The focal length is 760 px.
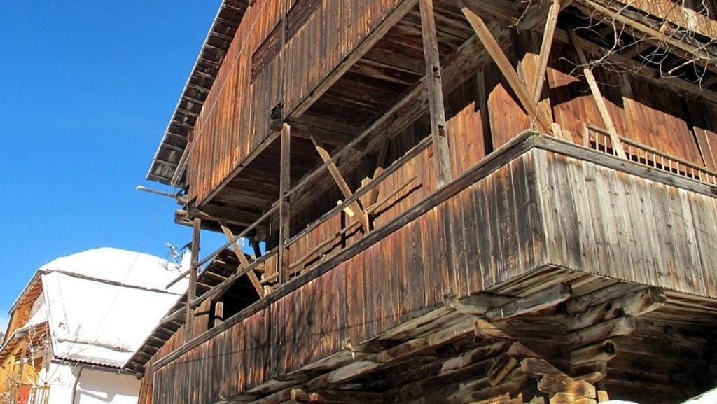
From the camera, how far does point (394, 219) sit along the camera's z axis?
860 cm

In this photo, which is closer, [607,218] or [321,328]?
[607,218]

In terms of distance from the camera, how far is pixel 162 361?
14.6 meters

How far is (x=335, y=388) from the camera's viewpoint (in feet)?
35.3

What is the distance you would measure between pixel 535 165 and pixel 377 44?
4311mm

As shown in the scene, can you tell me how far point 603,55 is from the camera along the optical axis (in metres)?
10.1

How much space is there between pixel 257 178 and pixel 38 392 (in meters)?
13.8

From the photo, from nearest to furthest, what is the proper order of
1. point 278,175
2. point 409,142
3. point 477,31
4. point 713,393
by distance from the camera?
point 713,393 < point 477,31 < point 409,142 < point 278,175

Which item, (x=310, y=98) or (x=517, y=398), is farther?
(x=310, y=98)

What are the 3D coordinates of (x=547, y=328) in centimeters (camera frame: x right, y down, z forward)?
(200, 133, 802)

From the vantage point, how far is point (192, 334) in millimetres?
14516

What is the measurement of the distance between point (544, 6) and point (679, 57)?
2.47 meters

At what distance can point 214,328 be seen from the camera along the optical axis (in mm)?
12688

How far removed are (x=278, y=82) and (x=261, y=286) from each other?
413 centimetres

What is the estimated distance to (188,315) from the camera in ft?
47.2

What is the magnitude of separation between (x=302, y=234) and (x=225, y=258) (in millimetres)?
5815

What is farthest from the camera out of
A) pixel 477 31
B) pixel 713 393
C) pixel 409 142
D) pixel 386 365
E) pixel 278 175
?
pixel 278 175

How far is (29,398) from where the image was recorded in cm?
2439

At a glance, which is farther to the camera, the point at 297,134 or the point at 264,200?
the point at 264,200

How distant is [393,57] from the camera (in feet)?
35.3

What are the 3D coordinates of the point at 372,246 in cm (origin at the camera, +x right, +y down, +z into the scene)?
(17, 53, 898)

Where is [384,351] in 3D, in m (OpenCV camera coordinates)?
(0.32, 1.79, 9.10)

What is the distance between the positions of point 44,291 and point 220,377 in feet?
55.9
